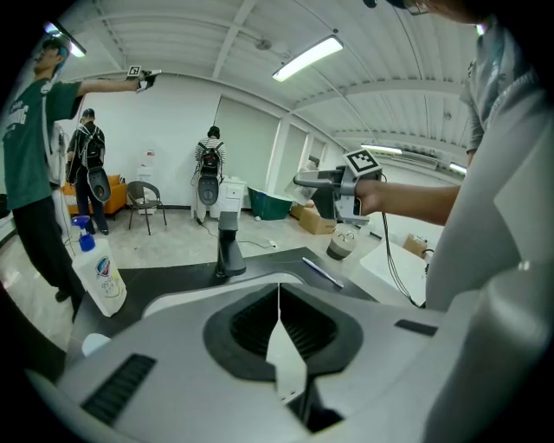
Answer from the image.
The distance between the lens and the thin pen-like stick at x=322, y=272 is 0.41 m.
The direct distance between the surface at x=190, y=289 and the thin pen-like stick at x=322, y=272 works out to 0.39 m.
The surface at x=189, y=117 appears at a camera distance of 1.77 m.
